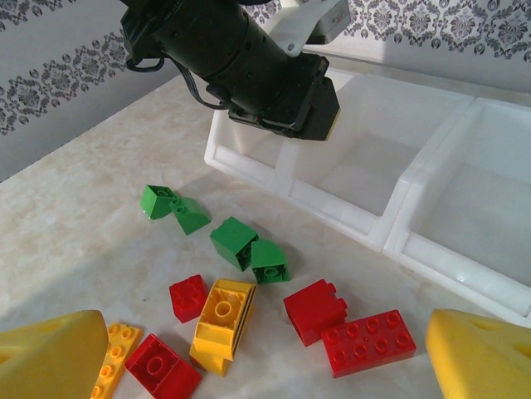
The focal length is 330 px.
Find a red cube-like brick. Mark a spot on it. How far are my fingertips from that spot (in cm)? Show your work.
Where the fingertips would meet: pixel (267, 326), depth ≈ 9.3 cm
Red cube-like brick: pixel (315, 309), depth ≈ 25.4 cm
Forward = object depth − fingertip depth = 25.4 − 9.3 = 16.1 cm
Right of the fingertips ≈ 3.8 cm
Down from the fingertips ≈ 4.8 cm
Distance = √(forward² + right² + down²) = √(16.1² + 3.8² + 4.8²) = 17.2 cm
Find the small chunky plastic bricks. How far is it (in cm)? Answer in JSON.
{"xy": [222, 314], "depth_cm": 25.9}
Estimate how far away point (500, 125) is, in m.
0.311
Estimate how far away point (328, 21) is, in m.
0.262
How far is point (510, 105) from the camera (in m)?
0.303
